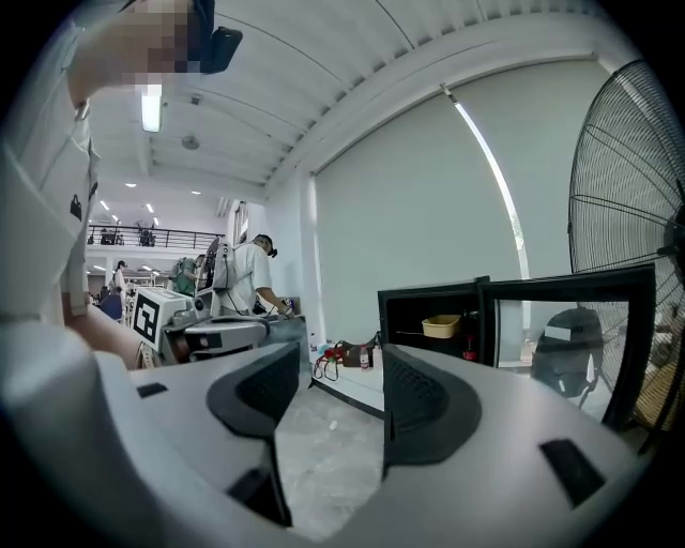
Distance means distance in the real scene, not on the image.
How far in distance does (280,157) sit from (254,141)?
455 millimetres

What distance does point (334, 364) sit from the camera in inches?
52.00

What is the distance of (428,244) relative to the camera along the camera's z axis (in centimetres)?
104.8

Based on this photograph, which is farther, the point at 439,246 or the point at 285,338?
the point at 285,338

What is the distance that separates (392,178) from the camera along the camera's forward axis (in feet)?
4.04

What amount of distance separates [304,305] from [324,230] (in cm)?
86.6

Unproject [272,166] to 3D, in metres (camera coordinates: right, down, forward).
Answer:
(-1.064, -1.592, 2.135)

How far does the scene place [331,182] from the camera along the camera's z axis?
69.08 inches

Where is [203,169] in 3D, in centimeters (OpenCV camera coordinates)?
(-214.5, -155.8, 181.4)

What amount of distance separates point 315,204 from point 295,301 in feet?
3.96

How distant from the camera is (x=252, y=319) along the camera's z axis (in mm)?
211

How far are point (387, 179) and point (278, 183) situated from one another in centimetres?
180.2

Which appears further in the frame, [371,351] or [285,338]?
[285,338]

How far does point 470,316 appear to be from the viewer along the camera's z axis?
430mm

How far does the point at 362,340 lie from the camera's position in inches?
55.88

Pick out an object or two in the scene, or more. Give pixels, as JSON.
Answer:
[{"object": "yellow container", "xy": [441, 324]}, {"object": "person", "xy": [253, 274]}]

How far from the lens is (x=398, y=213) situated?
1202 millimetres

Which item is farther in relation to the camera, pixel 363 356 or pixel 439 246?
pixel 363 356
